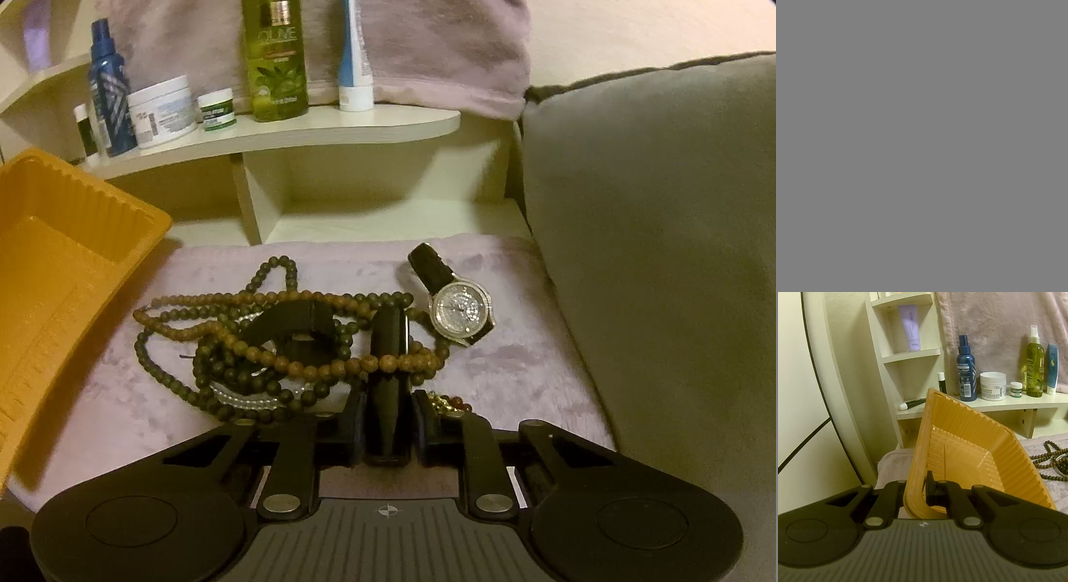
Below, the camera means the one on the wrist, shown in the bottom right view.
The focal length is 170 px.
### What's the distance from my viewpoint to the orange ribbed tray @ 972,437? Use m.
0.345 m

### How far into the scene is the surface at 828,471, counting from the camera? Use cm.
41.1 cm

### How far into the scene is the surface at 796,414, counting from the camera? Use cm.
30.7 cm

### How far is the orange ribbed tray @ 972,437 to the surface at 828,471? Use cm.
39.4 cm

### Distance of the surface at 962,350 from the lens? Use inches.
12.5 in

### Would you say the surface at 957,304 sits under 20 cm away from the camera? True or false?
False

